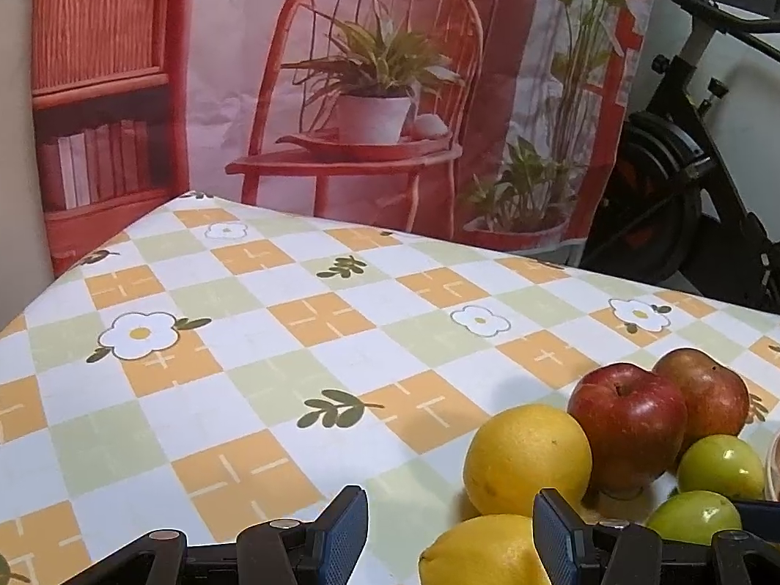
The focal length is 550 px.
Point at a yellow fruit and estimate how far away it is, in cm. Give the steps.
Location: (530, 449)
Endpoints: (465, 460), (591, 460)
Apparent size = 591 - 465 = 126 px
Physical size ≈ 5.5 cm
Distance = focal length × physical size / apparent size = 550 × 5.5 / 126 = 24.0 cm
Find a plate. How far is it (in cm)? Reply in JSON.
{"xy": [774, 451], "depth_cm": 28.6}
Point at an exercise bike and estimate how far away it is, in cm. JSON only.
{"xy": [652, 230], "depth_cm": 135.1}
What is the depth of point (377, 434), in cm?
28.5
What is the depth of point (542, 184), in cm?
118.4
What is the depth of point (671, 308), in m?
0.482
